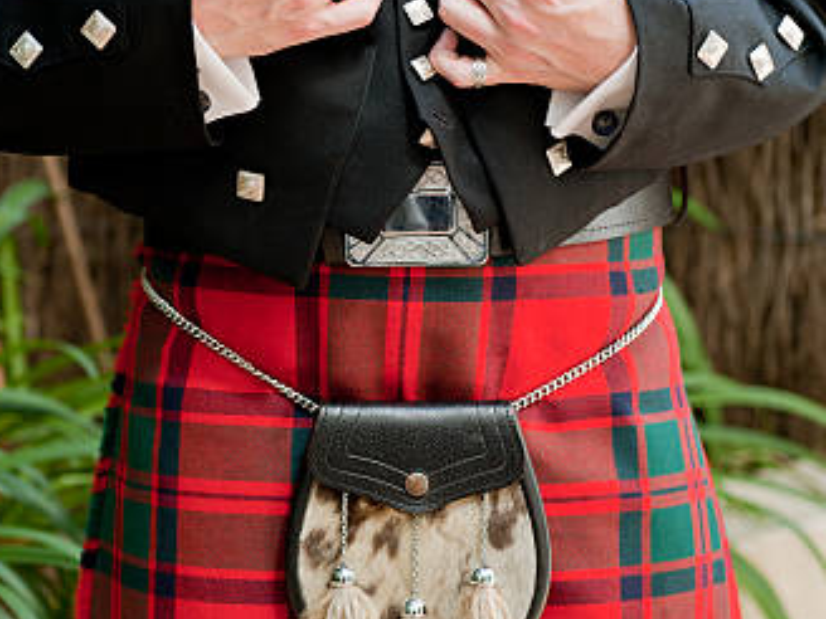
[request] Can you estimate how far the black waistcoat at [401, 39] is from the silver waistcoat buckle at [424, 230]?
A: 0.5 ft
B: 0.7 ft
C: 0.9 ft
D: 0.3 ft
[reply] A
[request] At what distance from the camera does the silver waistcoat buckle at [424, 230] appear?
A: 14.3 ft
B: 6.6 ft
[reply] B
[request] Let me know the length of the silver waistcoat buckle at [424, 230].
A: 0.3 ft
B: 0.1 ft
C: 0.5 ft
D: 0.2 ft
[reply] A
